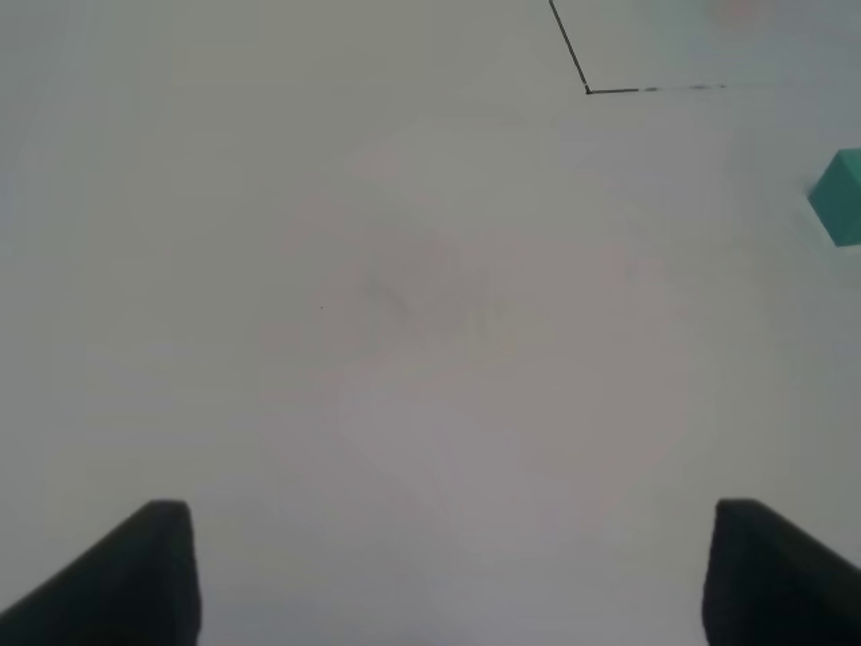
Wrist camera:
Q: Tell me how far the end effector's fingertips are from the teal cube. I need it in m. Return JSON.
A: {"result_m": 0.421}
